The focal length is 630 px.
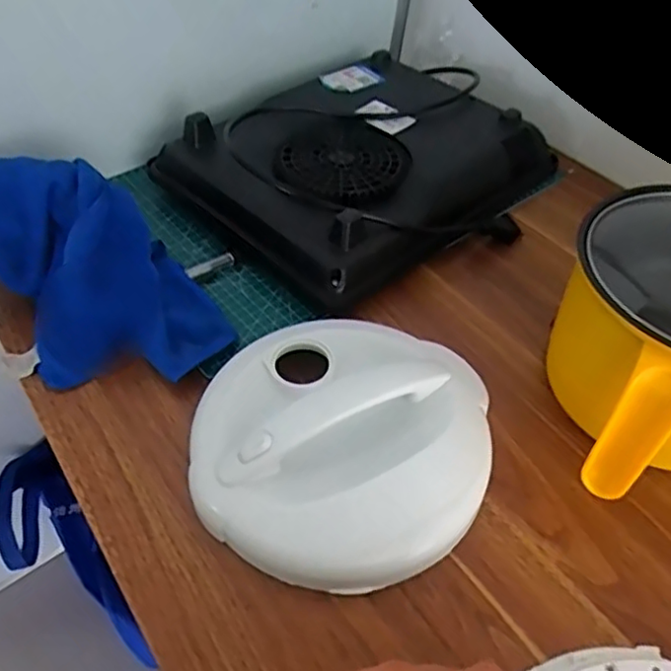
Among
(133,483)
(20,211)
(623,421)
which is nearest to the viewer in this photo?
(623,421)

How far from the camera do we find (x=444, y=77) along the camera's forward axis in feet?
2.517

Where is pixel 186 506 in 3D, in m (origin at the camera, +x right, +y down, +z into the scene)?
(-0.097, 0.111, 0.407)

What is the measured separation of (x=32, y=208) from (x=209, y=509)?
0.303 metres

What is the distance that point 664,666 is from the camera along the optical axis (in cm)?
33.1

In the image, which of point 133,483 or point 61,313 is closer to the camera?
point 133,483

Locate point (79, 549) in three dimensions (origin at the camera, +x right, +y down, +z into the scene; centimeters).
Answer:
(-39.0, 32.5, 95.3)

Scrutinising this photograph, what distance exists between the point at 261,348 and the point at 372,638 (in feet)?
0.695

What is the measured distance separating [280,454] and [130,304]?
0.195 m

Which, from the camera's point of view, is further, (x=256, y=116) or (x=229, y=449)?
(x=256, y=116)

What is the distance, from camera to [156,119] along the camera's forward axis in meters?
0.804

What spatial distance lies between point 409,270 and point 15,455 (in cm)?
65.1

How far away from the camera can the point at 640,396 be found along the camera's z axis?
0.355 meters

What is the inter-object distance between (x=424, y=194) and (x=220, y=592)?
0.374 metres

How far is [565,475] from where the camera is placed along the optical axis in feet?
1.422

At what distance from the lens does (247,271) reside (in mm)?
565

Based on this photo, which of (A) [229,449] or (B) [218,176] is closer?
(A) [229,449]

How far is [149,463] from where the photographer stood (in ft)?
1.414

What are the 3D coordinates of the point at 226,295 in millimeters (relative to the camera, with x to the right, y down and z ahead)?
(-96, -35, 549)

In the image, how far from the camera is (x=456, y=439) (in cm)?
41.0

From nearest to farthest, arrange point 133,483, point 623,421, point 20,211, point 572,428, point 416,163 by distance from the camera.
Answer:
point 623,421, point 133,483, point 572,428, point 20,211, point 416,163

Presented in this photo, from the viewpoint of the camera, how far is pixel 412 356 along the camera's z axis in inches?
17.46

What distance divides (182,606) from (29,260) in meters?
0.319
